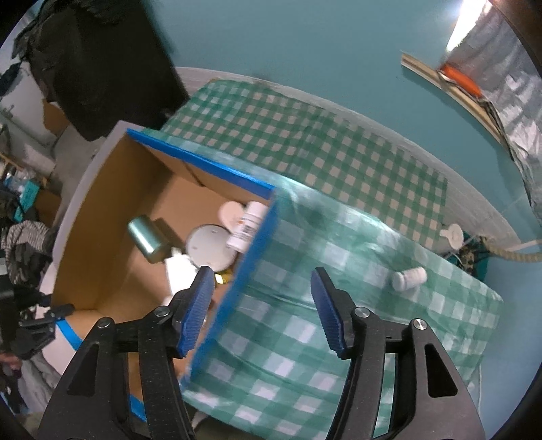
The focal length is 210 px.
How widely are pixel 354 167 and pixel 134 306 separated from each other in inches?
28.51

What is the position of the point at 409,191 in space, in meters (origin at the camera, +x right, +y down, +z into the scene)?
(0.529, -0.101, 0.616)

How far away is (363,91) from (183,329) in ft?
2.515

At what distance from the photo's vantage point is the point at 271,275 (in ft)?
0.877

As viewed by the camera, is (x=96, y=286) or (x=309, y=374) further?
(x=96, y=286)

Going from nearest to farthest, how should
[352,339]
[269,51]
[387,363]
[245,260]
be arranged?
[352,339], [245,260], [387,363], [269,51]

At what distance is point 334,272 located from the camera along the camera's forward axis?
0.261 m

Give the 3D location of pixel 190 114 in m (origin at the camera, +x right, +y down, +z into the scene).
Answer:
(-0.307, -0.451, 0.781)

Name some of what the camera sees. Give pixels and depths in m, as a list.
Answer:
- pill bottle (249, 222): 0.226 m

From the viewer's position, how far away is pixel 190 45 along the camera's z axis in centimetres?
66.1

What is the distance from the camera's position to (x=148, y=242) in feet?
0.814

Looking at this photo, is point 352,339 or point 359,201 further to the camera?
point 359,201

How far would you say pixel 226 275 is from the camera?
25.9 cm

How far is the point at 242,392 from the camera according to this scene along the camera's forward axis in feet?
0.734

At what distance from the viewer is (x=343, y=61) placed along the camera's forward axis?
1.571 feet

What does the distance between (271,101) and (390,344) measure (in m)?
0.868

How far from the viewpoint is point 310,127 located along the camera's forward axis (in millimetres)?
689
